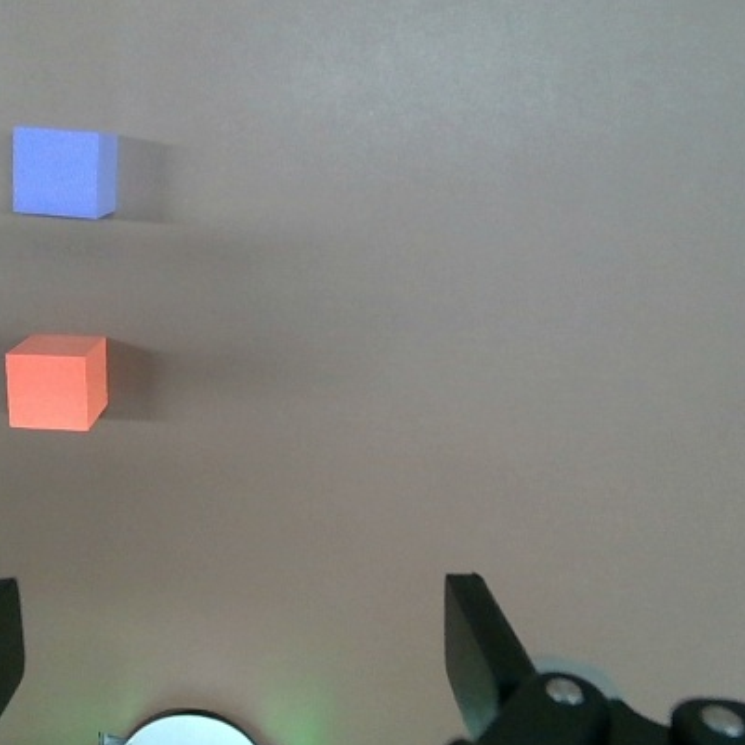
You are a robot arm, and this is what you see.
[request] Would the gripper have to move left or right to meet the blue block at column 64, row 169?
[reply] left
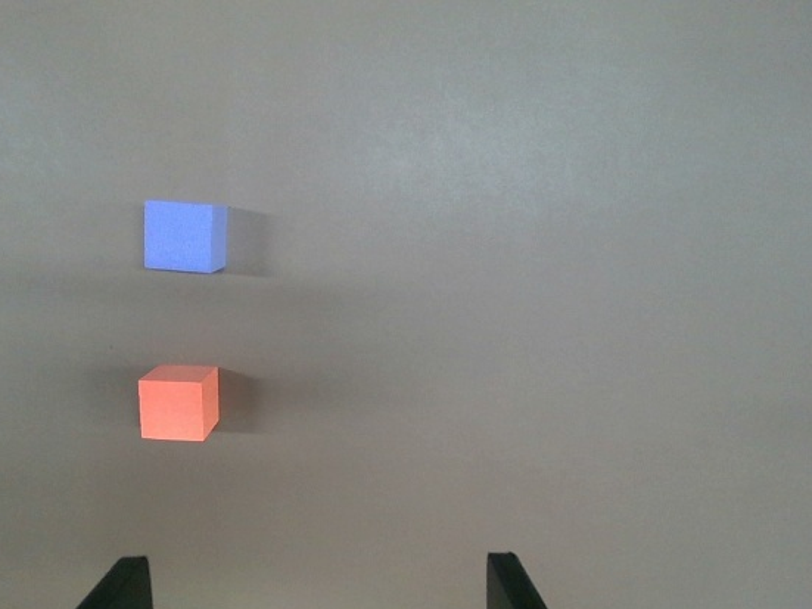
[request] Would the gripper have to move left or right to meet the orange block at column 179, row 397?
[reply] left
